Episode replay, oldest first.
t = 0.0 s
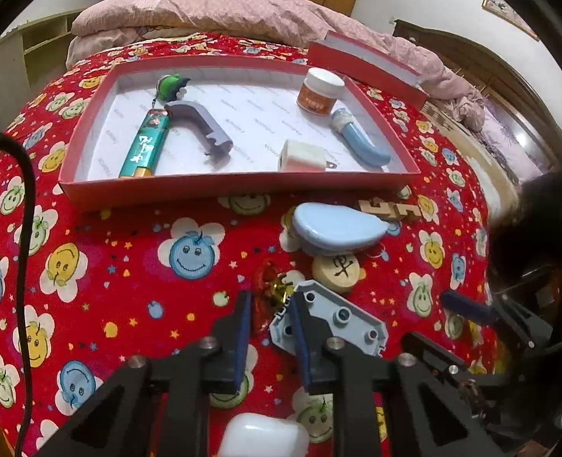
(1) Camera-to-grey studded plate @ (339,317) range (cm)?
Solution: That's 12.7 cm.
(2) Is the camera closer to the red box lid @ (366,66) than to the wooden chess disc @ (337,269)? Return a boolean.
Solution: False
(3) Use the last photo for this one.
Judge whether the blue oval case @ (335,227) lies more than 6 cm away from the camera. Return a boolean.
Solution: True
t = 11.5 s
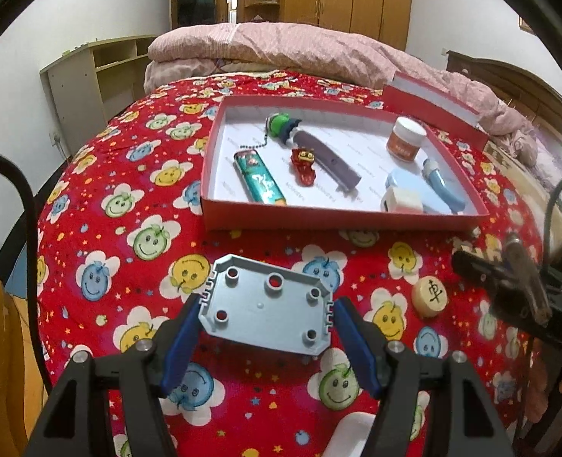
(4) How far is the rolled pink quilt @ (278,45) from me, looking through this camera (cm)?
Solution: I'd estimate 61.0 cm.
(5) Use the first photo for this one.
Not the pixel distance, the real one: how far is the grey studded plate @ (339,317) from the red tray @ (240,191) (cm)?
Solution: Around 9.8 cm, point to point.
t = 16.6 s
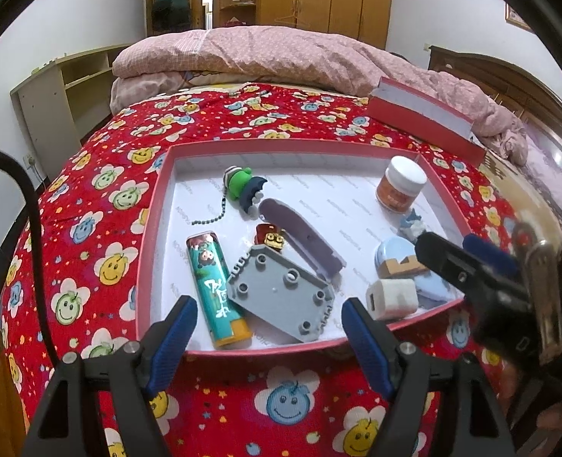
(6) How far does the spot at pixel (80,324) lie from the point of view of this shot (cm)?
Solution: It's roughly 11.5 cm from the lens.
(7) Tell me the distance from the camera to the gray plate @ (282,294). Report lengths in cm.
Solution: I'd say 14.7 cm.
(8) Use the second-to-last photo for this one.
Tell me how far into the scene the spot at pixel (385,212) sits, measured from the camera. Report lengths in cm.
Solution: The spot at pixel (385,212) sits about 15.3 cm away.
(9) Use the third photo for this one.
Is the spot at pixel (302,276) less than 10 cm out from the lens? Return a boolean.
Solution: False
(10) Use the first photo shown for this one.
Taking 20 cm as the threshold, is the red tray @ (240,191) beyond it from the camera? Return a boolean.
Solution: False
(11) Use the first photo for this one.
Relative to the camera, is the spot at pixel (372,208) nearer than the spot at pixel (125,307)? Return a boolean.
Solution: False
